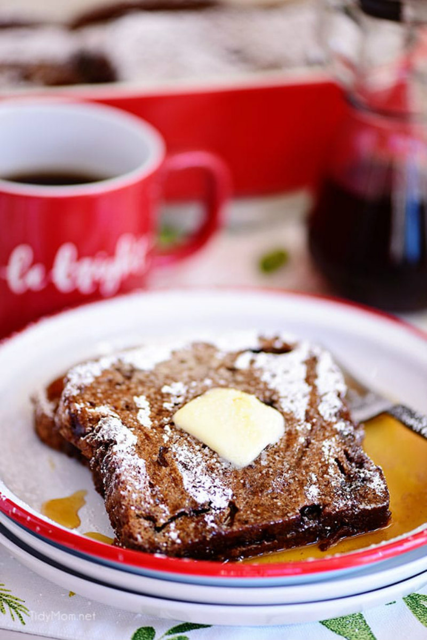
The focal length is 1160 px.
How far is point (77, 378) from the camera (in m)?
0.417
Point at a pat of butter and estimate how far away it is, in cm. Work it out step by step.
Location: (231, 424)
Opposite edges: (177, 411), (281, 435)
Size in pixels = sqrt((281 - 177)^2 + (435 - 411)^2) = 107 px
Physical size: about 3.6 cm
Distance from the camera = focal length * physical size / size in pixels = 1160 * 3.6 / 107 = 39.0 cm
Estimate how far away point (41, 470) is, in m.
0.403
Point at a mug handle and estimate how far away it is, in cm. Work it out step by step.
Location: (211, 199)
Opposite edges: (183, 257), (209, 152)
Size in pixels = sqrt((209 - 183)^2 + (257 - 152)^2) = 108 px
Physical size: about 5.0 cm
Distance from the camera = focal length * physical size / size in pixels = 1160 * 5.0 / 108 = 53.7 cm
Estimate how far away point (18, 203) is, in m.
0.453
